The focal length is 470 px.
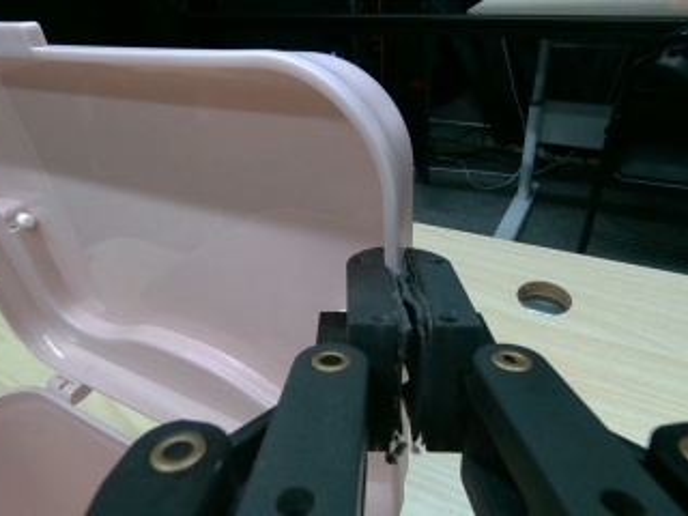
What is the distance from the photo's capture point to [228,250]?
172 millimetres

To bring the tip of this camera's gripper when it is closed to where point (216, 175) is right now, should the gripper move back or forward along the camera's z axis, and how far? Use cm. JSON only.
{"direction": "forward", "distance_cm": 4.3}

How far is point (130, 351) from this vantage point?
0.729 feet

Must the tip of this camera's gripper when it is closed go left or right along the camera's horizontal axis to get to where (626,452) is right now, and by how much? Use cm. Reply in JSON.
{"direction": "right", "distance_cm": 2.0}

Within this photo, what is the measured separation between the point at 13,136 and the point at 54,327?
0.10 metres

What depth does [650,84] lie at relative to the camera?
102.7 cm

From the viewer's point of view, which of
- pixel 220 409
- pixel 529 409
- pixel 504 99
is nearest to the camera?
pixel 529 409

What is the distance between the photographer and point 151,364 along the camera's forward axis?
218 millimetres

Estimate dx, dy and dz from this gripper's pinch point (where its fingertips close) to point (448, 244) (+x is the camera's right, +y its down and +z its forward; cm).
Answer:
(10.8, -2.2, 42.1)

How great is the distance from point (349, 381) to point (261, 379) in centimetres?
13.9

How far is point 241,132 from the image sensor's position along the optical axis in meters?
0.13

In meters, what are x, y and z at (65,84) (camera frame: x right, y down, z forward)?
(-0.098, -0.061, 0.165)

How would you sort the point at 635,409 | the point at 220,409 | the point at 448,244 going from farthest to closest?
the point at 448,244 > the point at 635,409 > the point at 220,409

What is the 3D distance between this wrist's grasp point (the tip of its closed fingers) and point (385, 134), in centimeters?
3.7

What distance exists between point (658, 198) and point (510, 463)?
6.716 feet

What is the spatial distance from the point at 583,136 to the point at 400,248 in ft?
5.48

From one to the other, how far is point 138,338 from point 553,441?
8.06 inches

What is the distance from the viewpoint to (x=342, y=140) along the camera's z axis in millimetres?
112

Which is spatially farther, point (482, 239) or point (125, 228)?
point (482, 239)

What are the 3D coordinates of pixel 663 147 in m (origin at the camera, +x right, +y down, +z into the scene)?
(0.775, -0.269, 1.109)

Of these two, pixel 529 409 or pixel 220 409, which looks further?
pixel 220 409

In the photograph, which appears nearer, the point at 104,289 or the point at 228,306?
the point at 228,306

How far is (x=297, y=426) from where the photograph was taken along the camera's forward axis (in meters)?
0.06

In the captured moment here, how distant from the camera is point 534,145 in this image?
5.227 ft

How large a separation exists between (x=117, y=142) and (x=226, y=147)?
0.180 feet

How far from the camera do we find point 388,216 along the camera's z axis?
0.09 m

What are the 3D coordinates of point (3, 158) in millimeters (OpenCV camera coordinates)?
(-144, -42, 199)
